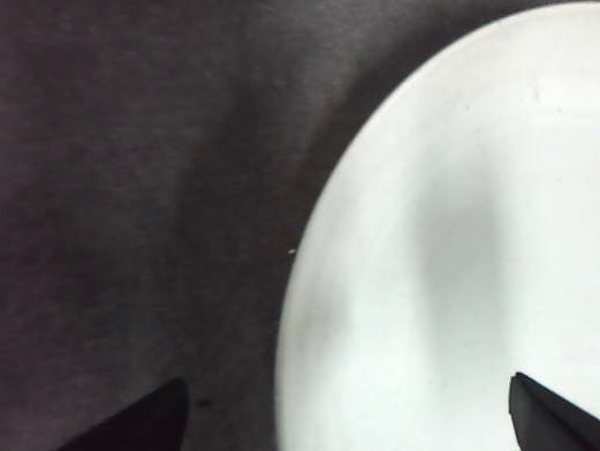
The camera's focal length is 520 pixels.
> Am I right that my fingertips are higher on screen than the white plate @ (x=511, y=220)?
No.
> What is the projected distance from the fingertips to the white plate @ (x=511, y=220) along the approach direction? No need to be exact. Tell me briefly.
It's 2 inches.
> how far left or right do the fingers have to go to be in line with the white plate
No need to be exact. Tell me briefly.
Close to 2 inches right.
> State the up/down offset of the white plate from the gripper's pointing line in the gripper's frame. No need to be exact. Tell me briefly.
About 1 inch up.
